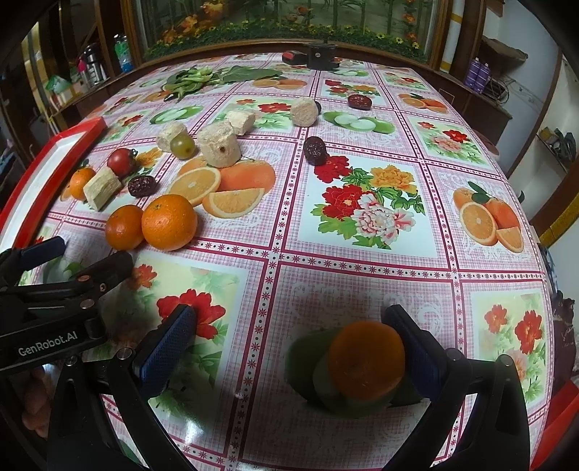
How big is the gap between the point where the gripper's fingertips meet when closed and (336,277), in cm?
3.2

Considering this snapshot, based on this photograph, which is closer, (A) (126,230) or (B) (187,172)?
(A) (126,230)

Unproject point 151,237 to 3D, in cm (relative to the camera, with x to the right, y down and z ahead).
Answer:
(-8.2, -0.2, 11.5)

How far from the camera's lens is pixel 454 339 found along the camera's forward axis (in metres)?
0.095

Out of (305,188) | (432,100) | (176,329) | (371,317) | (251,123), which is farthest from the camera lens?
(432,100)

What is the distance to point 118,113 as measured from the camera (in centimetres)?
29.0

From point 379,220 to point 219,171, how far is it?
5.13 inches

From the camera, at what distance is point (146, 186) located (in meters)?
0.151

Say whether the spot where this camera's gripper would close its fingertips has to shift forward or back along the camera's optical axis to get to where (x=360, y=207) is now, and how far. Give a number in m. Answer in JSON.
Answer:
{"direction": "forward", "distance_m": 0.021}

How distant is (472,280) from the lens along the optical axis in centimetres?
11.2

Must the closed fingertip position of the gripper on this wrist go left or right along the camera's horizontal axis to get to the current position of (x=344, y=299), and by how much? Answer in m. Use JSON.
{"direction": "right", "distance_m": 0.030}

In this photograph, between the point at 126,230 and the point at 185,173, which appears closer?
the point at 126,230

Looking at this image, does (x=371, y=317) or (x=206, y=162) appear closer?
(x=371, y=317)

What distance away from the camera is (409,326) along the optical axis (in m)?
0.084

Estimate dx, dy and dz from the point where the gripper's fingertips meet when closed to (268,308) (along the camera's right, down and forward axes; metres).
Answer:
(-0.011, -0.001, -0.015)

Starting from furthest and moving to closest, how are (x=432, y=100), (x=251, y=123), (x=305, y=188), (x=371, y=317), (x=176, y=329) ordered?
(x=432, y=100), (x=251, y=123), (x=305, y=188), (x=371, y=317), (x=176, y=329)

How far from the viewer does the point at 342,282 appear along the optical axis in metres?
0.121

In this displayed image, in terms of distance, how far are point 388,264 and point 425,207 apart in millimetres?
65

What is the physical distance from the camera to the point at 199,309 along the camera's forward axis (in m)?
0.113

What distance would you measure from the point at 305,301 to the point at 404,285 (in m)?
0.061

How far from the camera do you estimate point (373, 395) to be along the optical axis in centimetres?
7.0

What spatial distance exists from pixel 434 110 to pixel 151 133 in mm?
409

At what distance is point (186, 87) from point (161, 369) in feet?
1.360

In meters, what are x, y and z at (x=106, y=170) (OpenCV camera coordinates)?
(-0.167, -0.065, 0.146)

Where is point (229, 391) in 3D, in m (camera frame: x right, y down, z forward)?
(-0.029, 0.074, 0.090)

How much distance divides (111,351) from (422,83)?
0.615 meters

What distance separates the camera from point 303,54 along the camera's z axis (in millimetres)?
361
